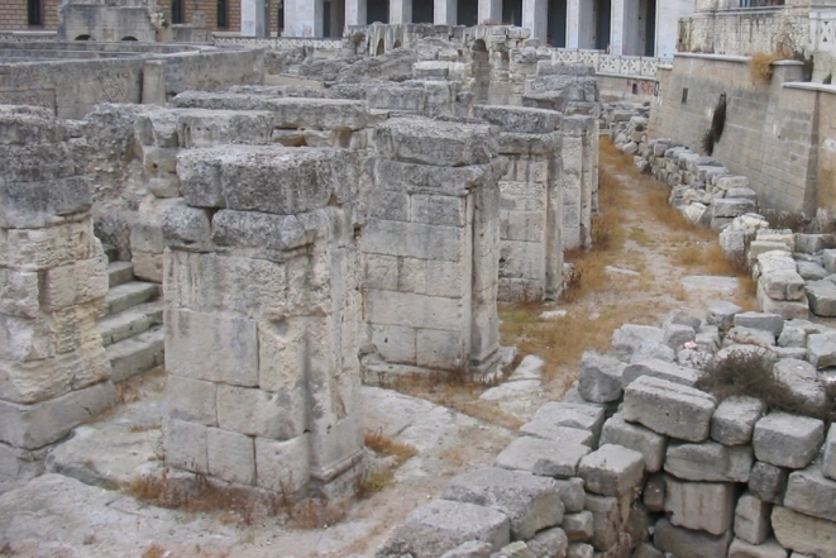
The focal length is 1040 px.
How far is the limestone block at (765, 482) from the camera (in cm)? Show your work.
Edges: (748, 477), (785, 488)
True size ≈ 23.5 cm
Size in the image = √((785 − 748)² + (488 − 477)²) = 39 px
Distance = focal length × true size ÷ size in the image = 1040 × 23.5 ÷ 39 = 626.7 cm
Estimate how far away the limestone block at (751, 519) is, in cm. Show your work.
Edges: (751, 494), (751, 544)
True size ≈ 30.6 cm
Size in the image = 544 − 494 = 50 px
Distance = focal length × true size ÷ size in the image = 1040 × 30.6 ÷ 50 = 636.5 cm
